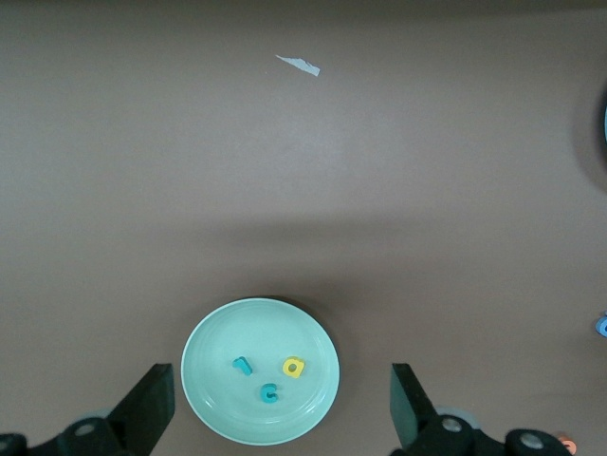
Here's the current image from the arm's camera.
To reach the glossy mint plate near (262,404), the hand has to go left.
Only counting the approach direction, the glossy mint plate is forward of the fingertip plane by 12.0 inches.
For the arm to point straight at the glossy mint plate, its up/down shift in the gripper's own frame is 7.6 inches down.
